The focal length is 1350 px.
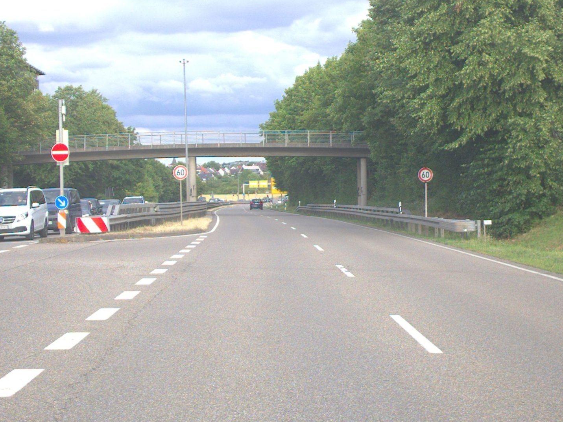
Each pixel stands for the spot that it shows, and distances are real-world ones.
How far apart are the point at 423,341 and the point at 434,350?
787 mm

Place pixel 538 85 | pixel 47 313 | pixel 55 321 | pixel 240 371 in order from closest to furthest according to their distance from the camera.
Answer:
pixel 240 371 → pixel 55 321 → pixel 47 313 → pixel 538 85

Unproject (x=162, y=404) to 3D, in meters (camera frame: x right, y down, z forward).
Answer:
(-0.86, 1.39, 9.73)

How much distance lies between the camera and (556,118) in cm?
4590

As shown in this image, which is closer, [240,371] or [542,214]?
[240,371]

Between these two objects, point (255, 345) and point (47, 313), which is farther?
point (47, 313)

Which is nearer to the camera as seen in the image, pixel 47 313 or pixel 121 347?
pixel 121 347

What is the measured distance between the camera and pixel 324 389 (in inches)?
414

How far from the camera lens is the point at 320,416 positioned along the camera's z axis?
918cm

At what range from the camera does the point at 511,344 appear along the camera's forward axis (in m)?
14.0

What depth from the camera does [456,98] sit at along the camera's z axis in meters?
48.1

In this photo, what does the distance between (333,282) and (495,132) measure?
25.9m

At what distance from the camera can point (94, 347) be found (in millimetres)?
13322

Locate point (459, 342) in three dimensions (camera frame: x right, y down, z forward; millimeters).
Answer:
(1849, 1353, 14009)

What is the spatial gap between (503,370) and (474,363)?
19.0 inches

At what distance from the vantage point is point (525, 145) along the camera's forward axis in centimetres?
4605

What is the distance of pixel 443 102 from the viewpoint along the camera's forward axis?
47.0 m

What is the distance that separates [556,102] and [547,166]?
8.28ft

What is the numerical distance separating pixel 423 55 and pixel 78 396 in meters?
38.9

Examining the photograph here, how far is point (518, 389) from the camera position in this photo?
10.7m

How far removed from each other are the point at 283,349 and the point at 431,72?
35281 mm

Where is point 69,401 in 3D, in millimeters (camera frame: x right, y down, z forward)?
(-1548, 1380, 9826)

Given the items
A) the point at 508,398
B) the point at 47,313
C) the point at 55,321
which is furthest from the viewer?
the point at 47,313
